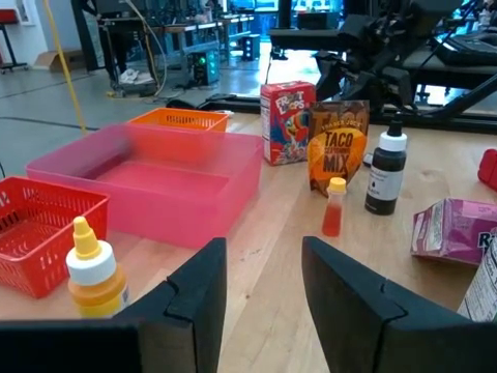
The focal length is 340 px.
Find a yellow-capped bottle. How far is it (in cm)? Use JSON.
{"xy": [98, 281], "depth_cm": 19.9}
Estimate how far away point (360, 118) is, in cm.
40.9
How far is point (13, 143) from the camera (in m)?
2.935
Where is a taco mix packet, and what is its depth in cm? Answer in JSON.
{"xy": [338, 119], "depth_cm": 40.7}
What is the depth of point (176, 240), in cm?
35.7
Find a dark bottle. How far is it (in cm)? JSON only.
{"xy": [386, 175], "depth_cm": 37.6}
